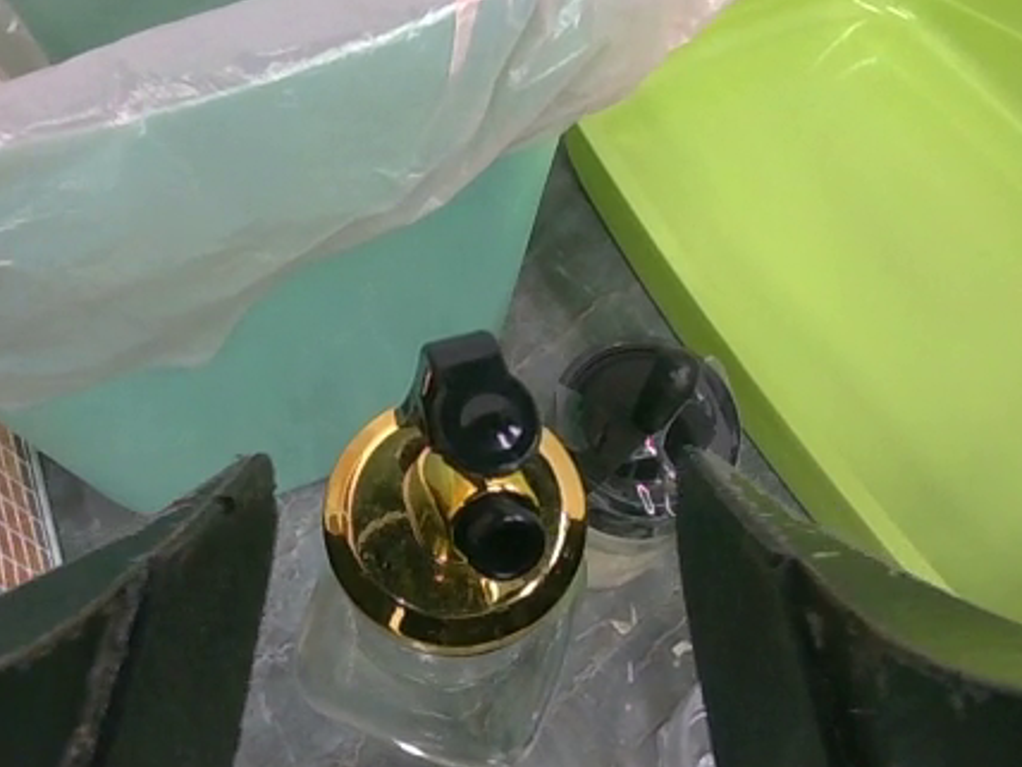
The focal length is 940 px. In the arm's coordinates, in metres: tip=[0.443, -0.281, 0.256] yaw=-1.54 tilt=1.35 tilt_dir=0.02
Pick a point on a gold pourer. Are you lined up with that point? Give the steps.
Gold pourer: at (454, 500)
Where the gripper would land if it went straight down: (454, 695)
Gap right in the image ≈ -0.004 m
Gap up in the image ≈ -0.019 m, after correcting for the viewing angle (in raw pixels, the point is above the landing spot)
Image right, in the arm's axes = (cos(yaw), sin(yaw)) = (cos(-1.54), sin(-1.54)) = (0.031, -1.000)
Image up, in the arm's axes = (-sin(yaw), cos(yaw)) = (1.000, 0.031)
Move = gap right × image right + gap up × image up = -0.004 × (0.031, -1.000) + (-0.019) × (1.000, 0.031) = (-0.019, 0.003) m
Target = tip + move = (0.443, -0.281) + (-0.019, 0.003) = (0.424, -0.278) m
Length of the move = √((-0.019)² + 0.003²) = 0.019 m
Lined up (within 0.02 m)? 0.019 < 0.02, so yes
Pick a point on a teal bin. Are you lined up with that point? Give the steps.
Teal bin: at (321, 357)
Where the gripper would land if it went straight down: (454, 695)
Gap right in the image ≈ -0.041 m
Gap up in the image ≈ 0.072 m
Image right, in the arm's axes = (cos(yaw), sin(yaw)) = (cos(-1.54), sin(-1.54)) = (0.031, -1.000)
Image up, in the arm's axes = (-sin(yaw), cos(yaw)) = (1.000, 0.031)
Move = gap right × image right + gap up × image up = -0.041 × (0.031, -1.000) + 0.072 × (1.000, 0.031) = (0.071, 0.043) m
Target = tip + move = (0.443, -0.281) + (0.071, 0.043) = (0.514, -0.238) m
Length of the move = √(0.071² + 0.043²) = 0.083 m
Lined up (within 0.02 m)? 0.083 ≥ 0.02, so no
